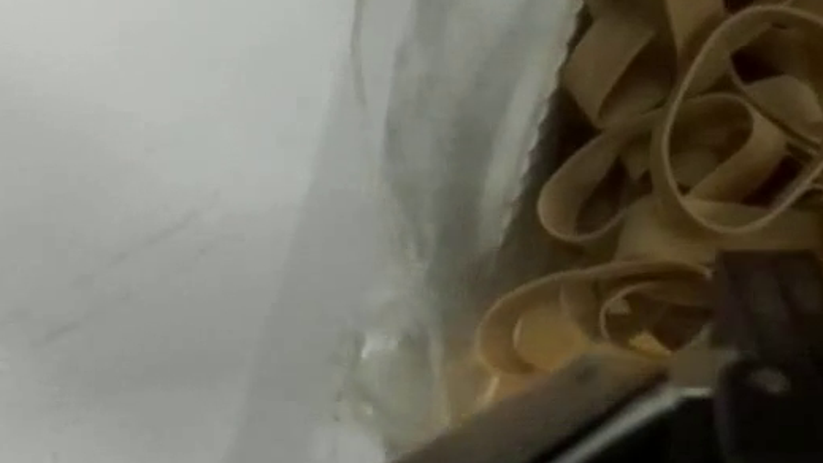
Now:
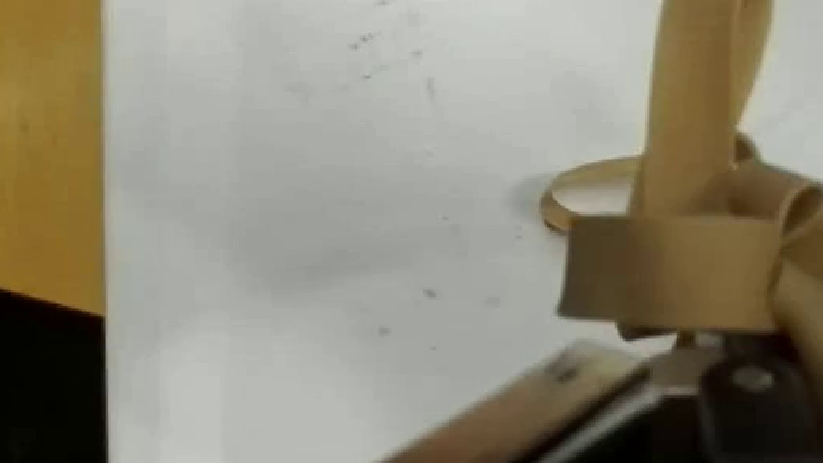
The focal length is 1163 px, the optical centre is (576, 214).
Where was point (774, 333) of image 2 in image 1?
moved
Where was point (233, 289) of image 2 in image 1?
out of view
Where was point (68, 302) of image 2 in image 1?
out of view
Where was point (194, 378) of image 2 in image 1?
out of view
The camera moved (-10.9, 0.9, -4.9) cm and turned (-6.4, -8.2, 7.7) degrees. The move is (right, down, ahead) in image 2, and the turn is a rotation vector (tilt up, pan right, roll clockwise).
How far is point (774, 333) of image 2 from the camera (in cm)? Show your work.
Same point in image 1: it moved, so can't triangulate
Depth by eye ≈ 14.5 cm
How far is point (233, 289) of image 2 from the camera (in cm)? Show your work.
Same point in image 1: out of view, so can't triangulate
Depth by eye ≈ 37.9 cm
